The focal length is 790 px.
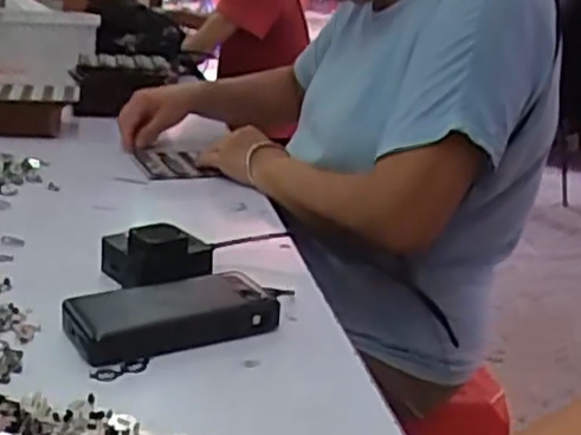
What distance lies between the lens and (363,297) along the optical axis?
0.914 metres

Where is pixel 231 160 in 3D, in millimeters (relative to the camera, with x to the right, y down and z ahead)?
(-74, -72, 988)

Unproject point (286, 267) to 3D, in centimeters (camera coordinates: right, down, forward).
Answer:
(-0.3, 4.7, 74.5)

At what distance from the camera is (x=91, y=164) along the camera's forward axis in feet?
3.362

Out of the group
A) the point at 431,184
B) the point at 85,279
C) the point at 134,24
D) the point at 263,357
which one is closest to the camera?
the point at 263,357

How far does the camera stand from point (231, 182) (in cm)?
98.8

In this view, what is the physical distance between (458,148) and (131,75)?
70.0 centimetres

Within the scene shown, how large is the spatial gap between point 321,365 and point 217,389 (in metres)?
0.089

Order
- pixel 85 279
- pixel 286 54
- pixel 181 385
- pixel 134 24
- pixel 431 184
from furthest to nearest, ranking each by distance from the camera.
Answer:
pixel 286 54
pixel 134 24
pixel 431 184
pixel 85 279
pixel 181 385

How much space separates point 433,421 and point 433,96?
467 millimetres

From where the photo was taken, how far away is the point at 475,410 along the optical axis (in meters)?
1.061

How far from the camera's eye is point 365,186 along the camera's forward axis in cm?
82.9

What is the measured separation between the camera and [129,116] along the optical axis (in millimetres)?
1138

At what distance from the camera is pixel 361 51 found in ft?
3.196

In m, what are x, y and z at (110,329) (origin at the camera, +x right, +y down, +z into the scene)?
(-0.126, 0.078, 0.546)

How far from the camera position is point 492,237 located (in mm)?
947

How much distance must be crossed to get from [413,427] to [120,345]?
607 millimetres

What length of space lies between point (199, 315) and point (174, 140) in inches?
23.28

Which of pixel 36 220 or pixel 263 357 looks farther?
pixel 36 220

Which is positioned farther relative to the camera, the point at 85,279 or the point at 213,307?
the point at 85,279

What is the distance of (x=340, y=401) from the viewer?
0.531m

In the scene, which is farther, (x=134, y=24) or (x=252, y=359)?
(x=134, y=24)

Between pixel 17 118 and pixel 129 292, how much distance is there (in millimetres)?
632
